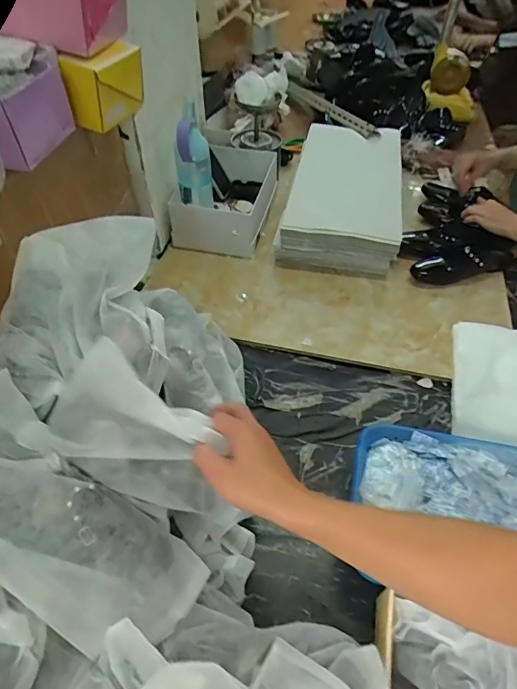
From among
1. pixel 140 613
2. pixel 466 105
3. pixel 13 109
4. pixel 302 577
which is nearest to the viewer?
pixel 140 613

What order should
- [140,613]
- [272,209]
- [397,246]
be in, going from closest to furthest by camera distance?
[140,613]
[397,246]
[272,209]

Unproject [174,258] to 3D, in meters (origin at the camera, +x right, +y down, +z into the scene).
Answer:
(-0.201, -0.206, 1.096)

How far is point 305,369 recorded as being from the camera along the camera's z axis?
0.909 metres

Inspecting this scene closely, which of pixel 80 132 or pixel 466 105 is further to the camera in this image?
pixel 466 105

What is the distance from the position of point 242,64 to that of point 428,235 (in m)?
1.277

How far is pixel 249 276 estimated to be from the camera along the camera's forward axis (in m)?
1.045

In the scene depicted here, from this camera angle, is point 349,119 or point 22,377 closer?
point 22,377

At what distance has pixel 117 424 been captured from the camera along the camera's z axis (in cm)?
51.1

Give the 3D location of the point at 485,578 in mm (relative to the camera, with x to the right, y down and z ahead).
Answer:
(184, 190, 369)

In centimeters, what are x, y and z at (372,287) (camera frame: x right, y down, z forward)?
(26.7, -13.4, 106.0)

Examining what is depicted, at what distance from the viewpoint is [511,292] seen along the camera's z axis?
104.8cm

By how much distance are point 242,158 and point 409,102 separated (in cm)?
75.6

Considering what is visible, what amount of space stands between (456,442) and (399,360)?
223mm

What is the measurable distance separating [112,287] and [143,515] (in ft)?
0.979

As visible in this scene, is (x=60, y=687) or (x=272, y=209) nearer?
(x=60, y=687)

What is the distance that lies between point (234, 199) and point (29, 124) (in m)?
0.727

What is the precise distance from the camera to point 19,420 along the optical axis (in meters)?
0.565

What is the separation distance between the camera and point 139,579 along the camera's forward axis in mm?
522

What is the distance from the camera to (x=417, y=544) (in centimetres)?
39.6

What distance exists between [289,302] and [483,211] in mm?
515

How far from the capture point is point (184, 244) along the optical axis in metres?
1.131

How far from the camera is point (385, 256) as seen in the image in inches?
40.26
